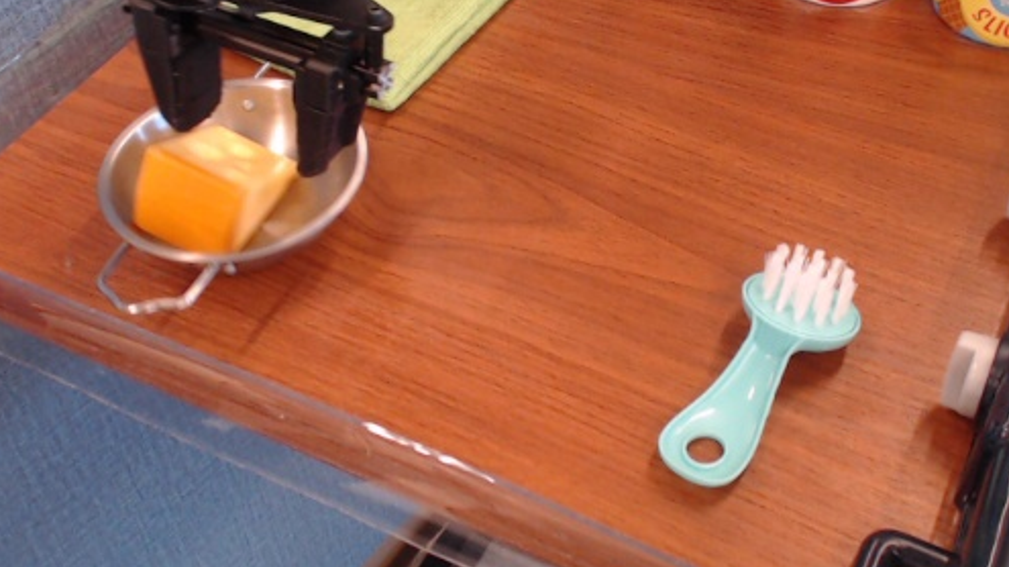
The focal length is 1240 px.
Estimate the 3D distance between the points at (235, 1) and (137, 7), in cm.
4.1
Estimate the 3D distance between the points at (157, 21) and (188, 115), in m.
0.04
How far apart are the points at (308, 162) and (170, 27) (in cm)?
6.4
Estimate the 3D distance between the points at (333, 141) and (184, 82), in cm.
6.3
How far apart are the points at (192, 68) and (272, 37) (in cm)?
4.4
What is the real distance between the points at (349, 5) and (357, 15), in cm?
0.7
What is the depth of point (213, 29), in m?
0.42
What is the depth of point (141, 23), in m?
0.42
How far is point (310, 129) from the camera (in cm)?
41.7
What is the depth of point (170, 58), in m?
0.42
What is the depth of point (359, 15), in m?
0.40
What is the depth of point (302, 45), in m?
0.41
